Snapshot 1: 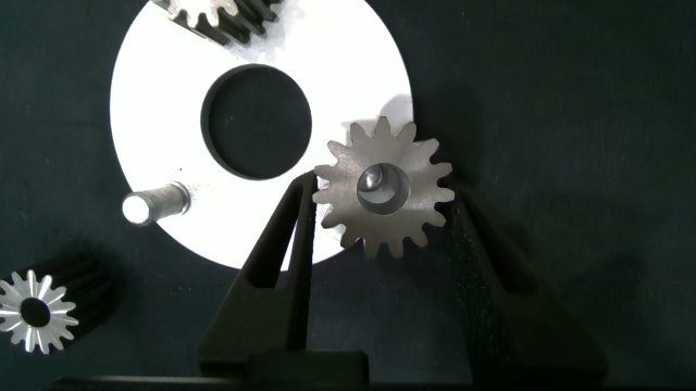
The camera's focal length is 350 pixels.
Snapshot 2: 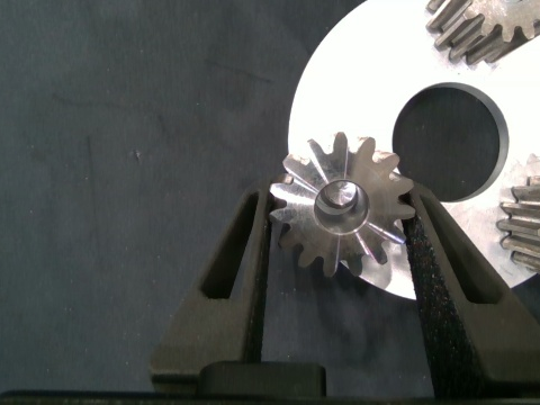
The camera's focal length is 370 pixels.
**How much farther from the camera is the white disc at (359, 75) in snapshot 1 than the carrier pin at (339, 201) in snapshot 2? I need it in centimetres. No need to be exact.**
3 centimeters

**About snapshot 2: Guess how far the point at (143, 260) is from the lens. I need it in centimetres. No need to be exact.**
17 centimeters

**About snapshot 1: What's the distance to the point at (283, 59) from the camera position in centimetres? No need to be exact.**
15 centimeters

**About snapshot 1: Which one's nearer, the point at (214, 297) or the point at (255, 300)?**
The point at (255, 300)

